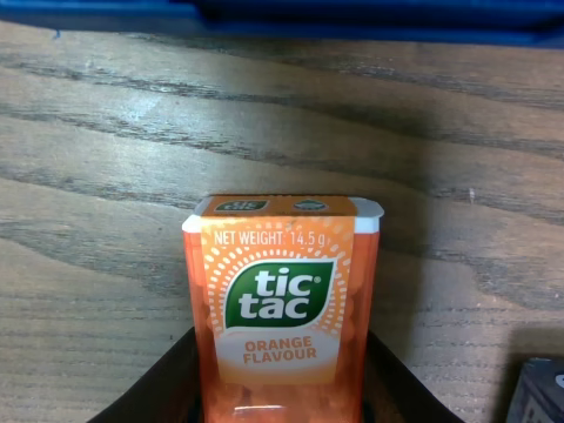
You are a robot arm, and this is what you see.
the point at [529, 299] vs the point at [393, 364] nearer: the point at [393, 364]
the point at [454, 38] camera range: 3 inches
Euclidean the point at [393, 364]–the point at [55, 189]: 3 inches
true distance the point at [315, 311] to the point at [11, 360]: 3 inches
camera-to-point at [315, 311] distance: 3 inches
Distance (the point at [328, 105], the point at [454, 38]): 1 inch
